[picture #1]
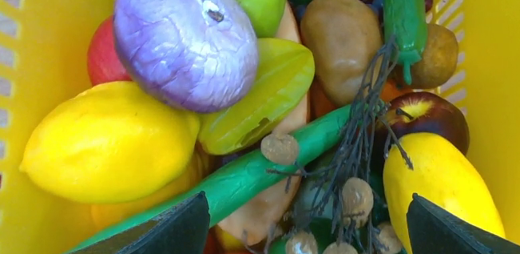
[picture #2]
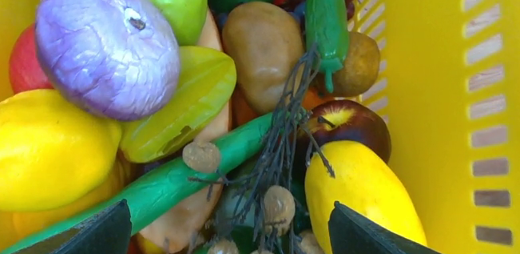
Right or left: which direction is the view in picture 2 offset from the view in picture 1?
right
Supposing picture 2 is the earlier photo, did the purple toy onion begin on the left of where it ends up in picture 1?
yes
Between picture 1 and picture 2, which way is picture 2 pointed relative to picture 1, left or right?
right
